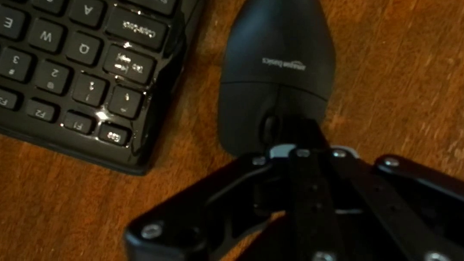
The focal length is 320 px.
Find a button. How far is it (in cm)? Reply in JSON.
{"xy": [301, 103], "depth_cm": 16.3}
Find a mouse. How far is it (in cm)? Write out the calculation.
Location: (277, 41)
Edge pixels: (223, 62), (334, 72)
Size in pixels = √((334 − 223)² + (72 − 62)²) = 111 px
True size ≈ 5.9 cm
Distance from the camera = focal length × true size ÷ size in pixels = 320 × 5.9 ÷ 111 = 17.0 cm
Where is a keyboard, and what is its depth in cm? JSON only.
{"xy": [51, 36], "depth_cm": 15.8}
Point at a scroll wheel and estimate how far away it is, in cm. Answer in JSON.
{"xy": [270, 128], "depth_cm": 16.6}
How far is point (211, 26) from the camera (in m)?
0.18
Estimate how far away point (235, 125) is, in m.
0.17
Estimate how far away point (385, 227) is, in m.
0.08
